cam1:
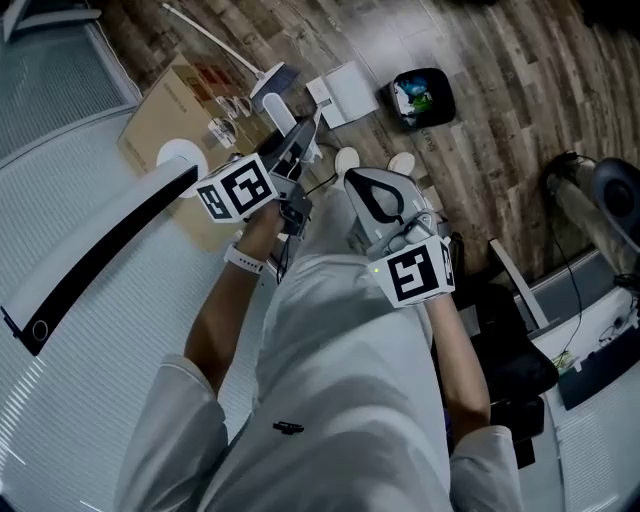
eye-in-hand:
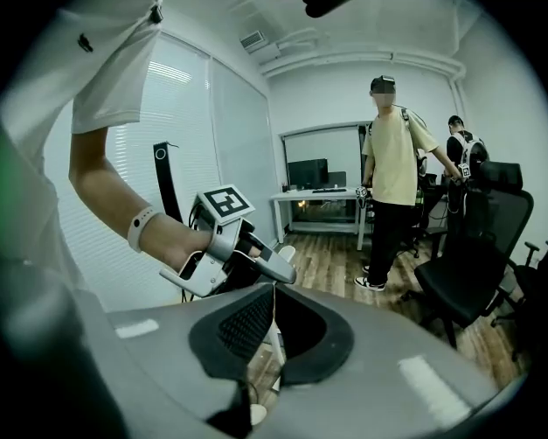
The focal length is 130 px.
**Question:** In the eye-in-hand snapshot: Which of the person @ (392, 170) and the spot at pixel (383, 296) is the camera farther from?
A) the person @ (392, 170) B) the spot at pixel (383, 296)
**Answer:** B)

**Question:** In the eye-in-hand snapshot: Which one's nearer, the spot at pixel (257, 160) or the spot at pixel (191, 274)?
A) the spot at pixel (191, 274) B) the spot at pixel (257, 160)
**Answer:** A)

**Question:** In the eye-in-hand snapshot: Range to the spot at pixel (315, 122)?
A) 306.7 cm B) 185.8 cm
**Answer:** B)

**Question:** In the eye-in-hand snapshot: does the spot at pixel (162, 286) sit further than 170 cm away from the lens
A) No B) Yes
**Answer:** A)

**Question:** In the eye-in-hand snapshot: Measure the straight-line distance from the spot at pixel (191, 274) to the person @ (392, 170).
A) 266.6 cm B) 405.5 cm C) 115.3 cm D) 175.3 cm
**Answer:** C)

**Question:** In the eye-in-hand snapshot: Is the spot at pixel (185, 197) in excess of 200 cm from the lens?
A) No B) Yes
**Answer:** A)

